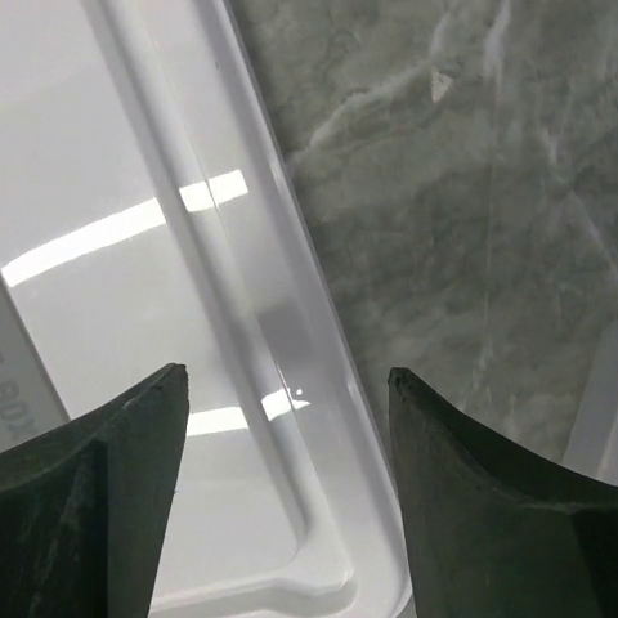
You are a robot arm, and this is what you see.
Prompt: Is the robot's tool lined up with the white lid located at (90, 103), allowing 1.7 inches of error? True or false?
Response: False

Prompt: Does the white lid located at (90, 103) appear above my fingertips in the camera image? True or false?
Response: True

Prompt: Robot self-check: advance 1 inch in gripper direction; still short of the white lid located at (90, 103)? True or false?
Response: True

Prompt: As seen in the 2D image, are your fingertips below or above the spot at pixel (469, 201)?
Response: Below

